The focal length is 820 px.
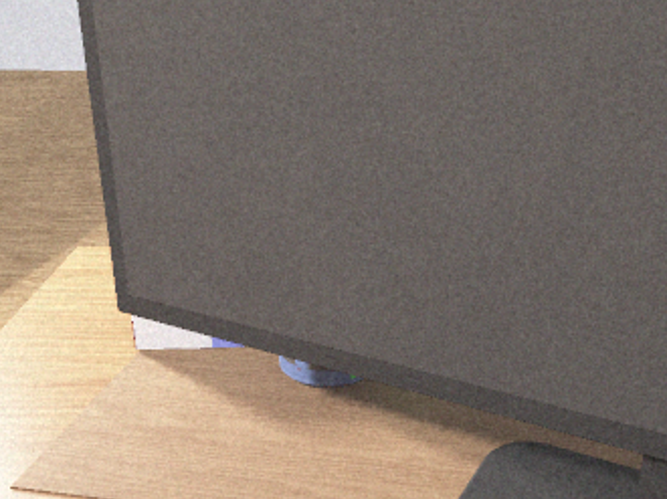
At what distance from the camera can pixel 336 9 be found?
11.66 inches

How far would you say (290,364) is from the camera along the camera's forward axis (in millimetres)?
491

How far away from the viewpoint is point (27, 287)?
7.192 feet

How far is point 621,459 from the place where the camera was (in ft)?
1.370

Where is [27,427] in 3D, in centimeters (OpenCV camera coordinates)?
(-16.7, 9.8, 47.1)

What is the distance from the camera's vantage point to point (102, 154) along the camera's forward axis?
1.260 ft

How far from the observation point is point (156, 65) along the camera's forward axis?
0.349 meters

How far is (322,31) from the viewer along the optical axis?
0.302 meters

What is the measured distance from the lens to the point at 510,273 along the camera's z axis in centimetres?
29.6

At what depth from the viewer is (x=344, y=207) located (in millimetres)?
324
